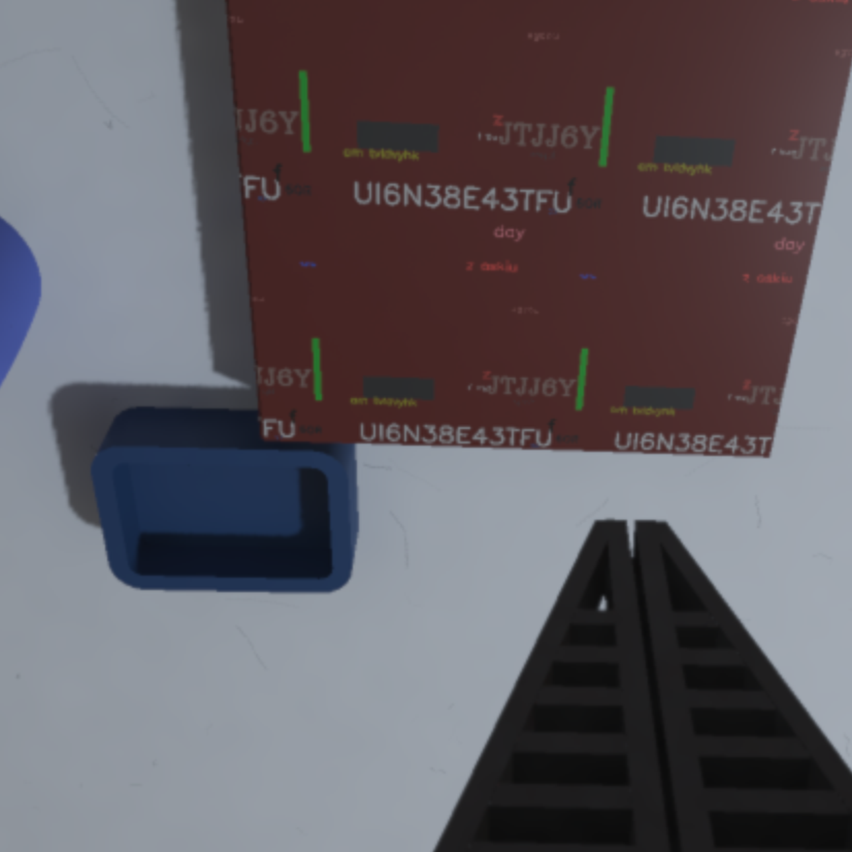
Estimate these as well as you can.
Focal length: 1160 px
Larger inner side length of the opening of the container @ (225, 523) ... 2.4in
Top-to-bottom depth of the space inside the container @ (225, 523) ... 0.6in
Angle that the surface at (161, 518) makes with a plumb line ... 90°
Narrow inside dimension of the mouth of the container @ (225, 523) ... 1.7in
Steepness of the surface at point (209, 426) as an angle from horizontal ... 90°
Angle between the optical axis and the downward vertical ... 35°
